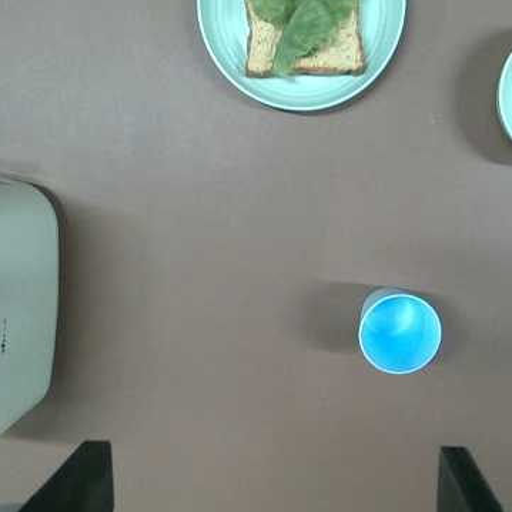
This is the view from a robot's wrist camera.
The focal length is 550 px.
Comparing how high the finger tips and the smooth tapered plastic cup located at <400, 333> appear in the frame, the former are lower.
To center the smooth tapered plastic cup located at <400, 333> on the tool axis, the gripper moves 0.103 meters right and 0.043 meters down.
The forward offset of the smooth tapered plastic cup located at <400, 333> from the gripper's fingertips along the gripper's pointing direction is 0.414 meters.
